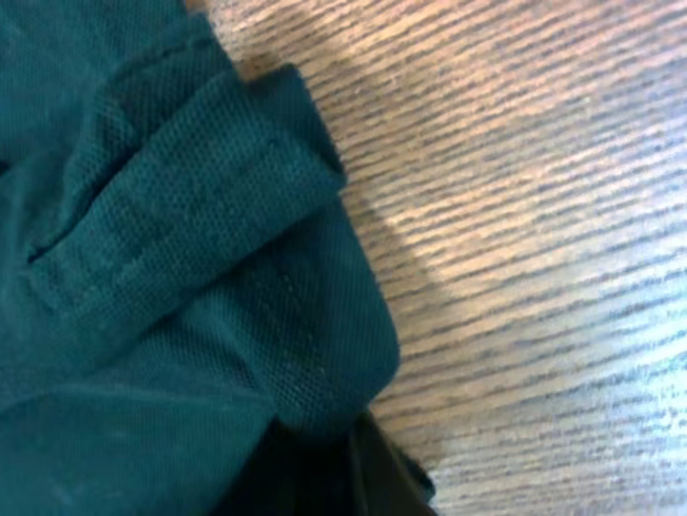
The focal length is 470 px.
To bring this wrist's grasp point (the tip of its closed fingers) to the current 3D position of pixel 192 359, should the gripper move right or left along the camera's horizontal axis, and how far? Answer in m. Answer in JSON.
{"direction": "left", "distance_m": 0.025}

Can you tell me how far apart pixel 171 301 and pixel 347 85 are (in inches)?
2.05

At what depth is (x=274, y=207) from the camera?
7.9cm

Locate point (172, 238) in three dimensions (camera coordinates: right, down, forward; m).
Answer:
(-0.030, -0.003, 0.079)

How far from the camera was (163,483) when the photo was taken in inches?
4.29

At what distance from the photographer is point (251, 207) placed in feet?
0.257

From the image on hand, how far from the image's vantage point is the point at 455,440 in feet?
0.321

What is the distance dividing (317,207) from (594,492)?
80 mm

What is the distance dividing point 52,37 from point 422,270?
0.086m

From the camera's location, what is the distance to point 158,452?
0.106 m

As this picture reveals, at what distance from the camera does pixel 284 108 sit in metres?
0.078

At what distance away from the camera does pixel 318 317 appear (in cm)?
8.4

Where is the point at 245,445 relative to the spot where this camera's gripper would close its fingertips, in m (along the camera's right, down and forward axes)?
(-0.016, 0.007, 0.007)

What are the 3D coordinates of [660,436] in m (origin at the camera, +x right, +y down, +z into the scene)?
(0.060, 0.034, 0.091)

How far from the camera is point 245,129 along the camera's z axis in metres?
0.075

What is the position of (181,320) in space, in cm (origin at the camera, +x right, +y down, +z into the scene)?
(-3.2, 1.2, 8.9)

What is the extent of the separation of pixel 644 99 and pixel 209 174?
74mm

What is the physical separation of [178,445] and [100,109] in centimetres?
7.4

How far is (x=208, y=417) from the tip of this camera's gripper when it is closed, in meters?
0.025

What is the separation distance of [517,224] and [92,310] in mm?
81

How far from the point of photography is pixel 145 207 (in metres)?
0.078
